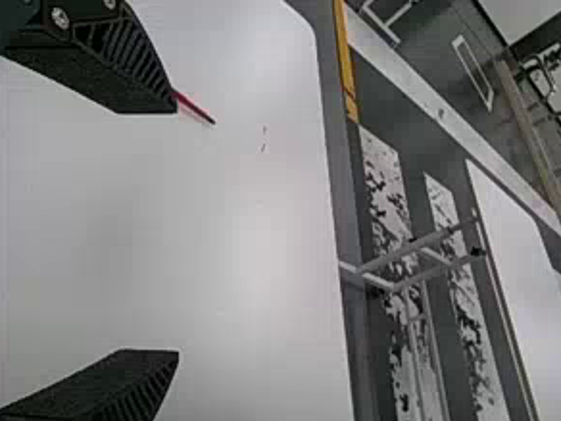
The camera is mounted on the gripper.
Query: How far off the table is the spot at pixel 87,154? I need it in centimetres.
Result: 0.0
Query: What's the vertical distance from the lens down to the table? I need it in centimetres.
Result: 38.0
